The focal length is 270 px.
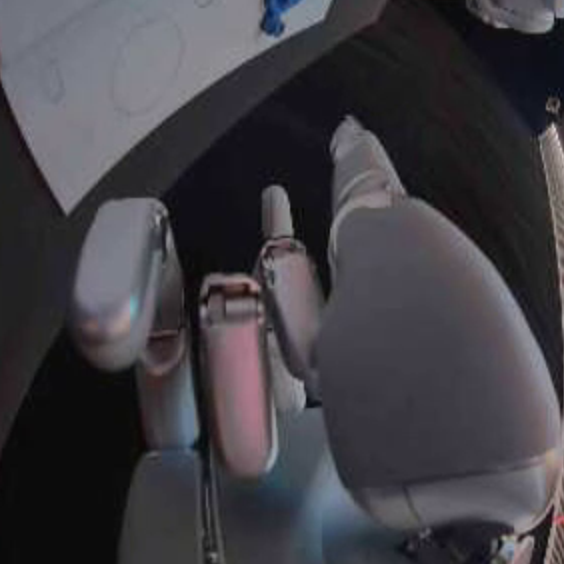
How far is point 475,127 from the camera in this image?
49.11 inches

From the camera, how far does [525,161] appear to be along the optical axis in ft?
4.483

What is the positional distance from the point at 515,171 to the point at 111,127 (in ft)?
6.686

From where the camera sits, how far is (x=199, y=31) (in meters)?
0.172

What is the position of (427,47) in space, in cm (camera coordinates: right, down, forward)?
(94.4, -130.9, 137.9)

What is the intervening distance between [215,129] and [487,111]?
2042mm

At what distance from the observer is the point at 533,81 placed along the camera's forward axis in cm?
145.7

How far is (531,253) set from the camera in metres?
1.069

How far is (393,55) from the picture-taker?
1213mm

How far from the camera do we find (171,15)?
141 mm

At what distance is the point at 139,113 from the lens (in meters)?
0.179

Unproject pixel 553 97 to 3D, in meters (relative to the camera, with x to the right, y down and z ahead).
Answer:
(2.469, -1.375, 1.393)

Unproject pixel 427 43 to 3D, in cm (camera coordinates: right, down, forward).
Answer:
(96.5, -136.3, 140.3)

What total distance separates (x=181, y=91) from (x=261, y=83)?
16.9cm

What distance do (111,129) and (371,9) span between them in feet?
2.004

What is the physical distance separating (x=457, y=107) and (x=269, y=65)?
5.063 ft

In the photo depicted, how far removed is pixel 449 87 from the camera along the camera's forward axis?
4.268 feet
